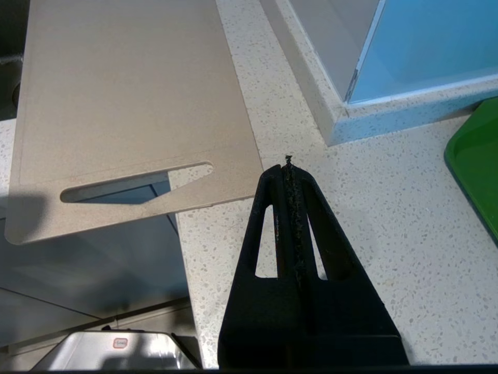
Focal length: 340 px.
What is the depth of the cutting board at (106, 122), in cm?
38.7
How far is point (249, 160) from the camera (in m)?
0.347
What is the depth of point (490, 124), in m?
0.339
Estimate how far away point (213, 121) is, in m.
0.373
